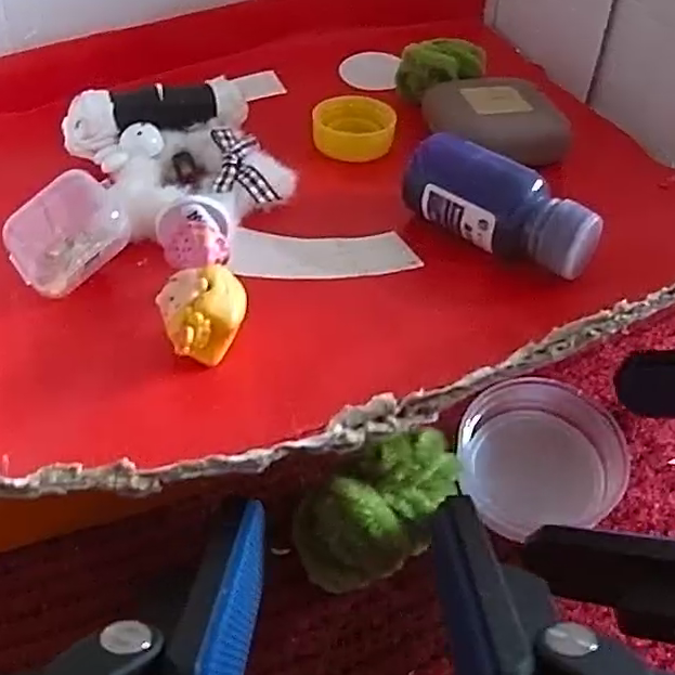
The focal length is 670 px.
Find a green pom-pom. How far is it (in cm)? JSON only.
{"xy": [358, 531], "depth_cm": 12.0}
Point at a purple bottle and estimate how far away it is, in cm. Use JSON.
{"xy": [466, 189], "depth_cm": 18.6}
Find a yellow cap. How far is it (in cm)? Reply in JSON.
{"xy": [351, 130], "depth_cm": 24.4}
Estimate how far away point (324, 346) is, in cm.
16.9
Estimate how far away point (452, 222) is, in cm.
19.2
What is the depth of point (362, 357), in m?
0.167
